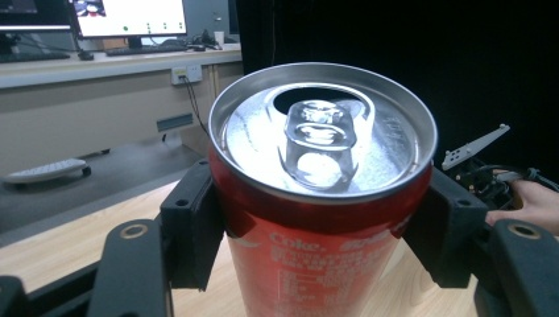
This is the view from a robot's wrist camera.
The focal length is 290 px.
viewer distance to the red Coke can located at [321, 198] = 0.059 meters.
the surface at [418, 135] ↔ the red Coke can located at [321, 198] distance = 0.038 meters.
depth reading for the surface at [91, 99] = 1.307 meters.
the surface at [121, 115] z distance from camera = 1.421 meters.
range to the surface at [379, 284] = 0.354 meters.
